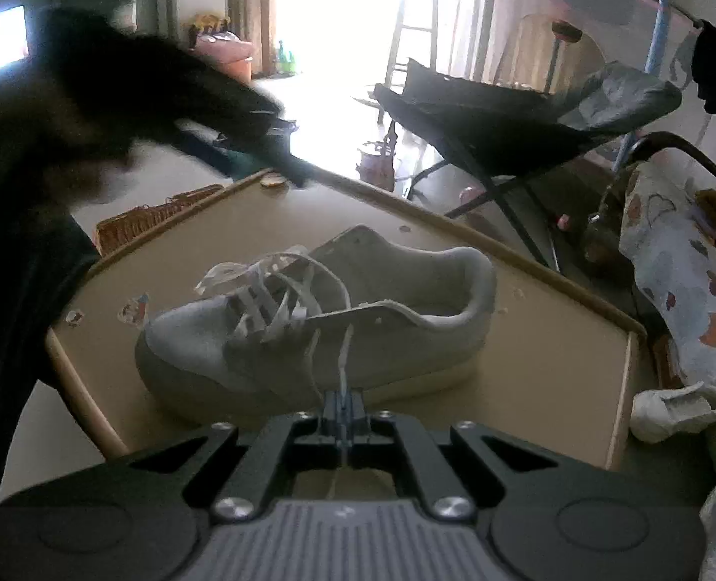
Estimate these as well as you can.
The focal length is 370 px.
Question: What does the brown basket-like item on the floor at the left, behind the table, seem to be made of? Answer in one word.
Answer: Wicker

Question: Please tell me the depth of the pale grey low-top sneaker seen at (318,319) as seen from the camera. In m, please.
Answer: 0.163m

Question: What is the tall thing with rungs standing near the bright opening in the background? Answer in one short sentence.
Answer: It is a ladder.

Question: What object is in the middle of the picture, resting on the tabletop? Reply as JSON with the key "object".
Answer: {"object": "sneaker"}

